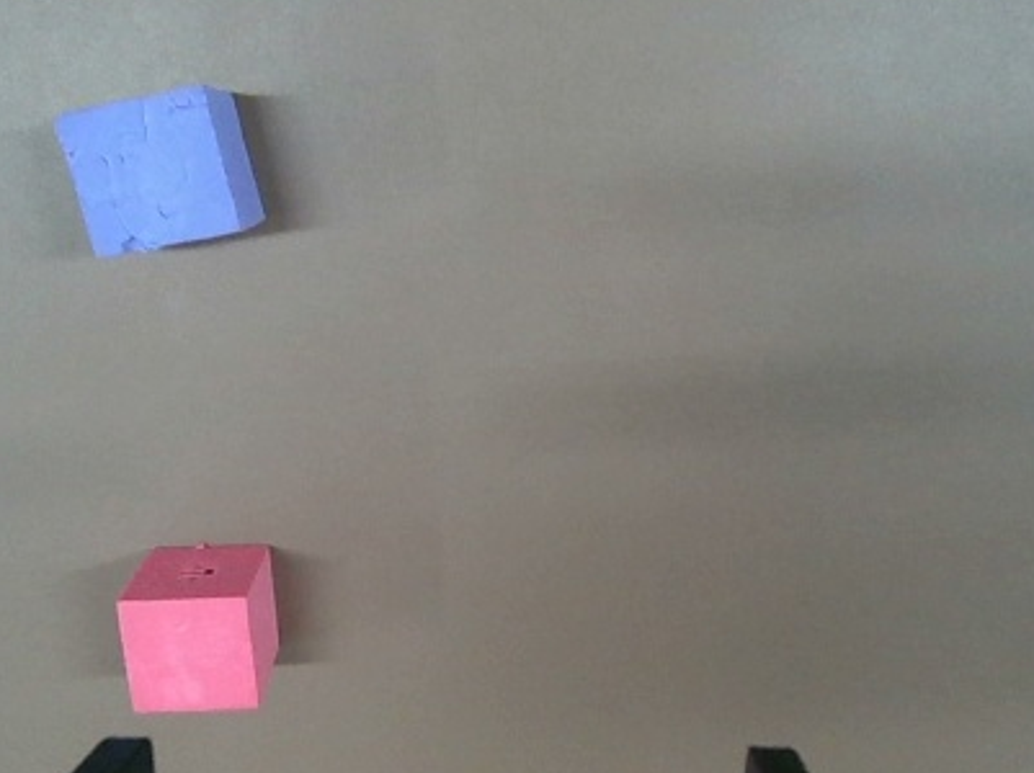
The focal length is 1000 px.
Question: Suppose a haze effect is added that grows stronger toward the bottom of the picture; which of the pinkish-red block @ [199, 606] or the purple cube @ [158, 163] looks hazier?
Answer: the pinkish-red block

Question: Gust hitting the pinkish-red block @ [199, 606] on its centre-facing side: would it move left or right in the photo?
Answer: left

Question: Does the right side of the frame lie nearer to the purple cube @ [158, 163] than the left side does?
Answer: no

